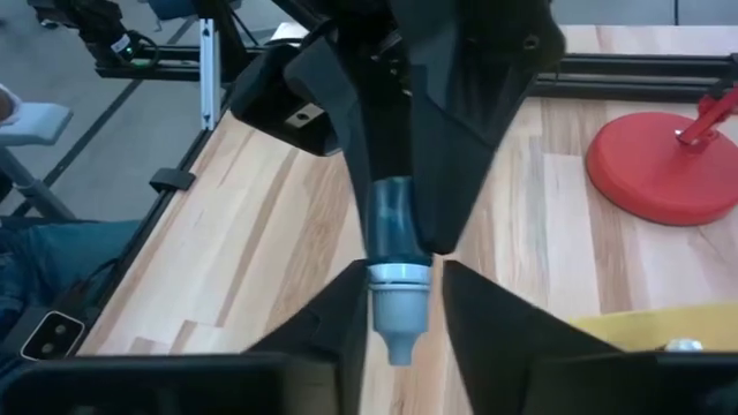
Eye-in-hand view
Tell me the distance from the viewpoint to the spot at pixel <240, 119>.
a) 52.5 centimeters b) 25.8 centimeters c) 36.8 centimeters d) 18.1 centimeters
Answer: d
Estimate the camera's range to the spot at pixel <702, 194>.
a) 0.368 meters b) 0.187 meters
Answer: a
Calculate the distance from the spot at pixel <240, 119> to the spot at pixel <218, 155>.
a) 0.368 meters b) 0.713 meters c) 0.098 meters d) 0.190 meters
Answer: a
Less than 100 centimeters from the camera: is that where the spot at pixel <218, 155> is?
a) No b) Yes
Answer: b
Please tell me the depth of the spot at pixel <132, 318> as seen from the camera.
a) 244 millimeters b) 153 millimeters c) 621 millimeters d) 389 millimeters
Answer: d
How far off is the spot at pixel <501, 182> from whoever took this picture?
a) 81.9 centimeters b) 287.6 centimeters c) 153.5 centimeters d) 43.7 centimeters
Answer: d
